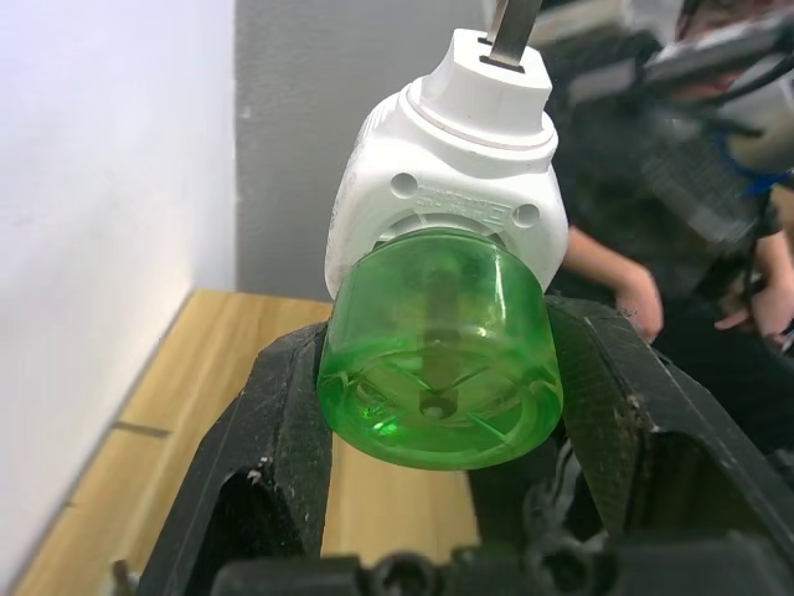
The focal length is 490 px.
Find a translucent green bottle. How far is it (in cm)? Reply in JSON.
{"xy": [439, 379], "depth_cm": 8.5}
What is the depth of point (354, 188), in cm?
9.8
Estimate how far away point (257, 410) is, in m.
0.070
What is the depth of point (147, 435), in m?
0.370
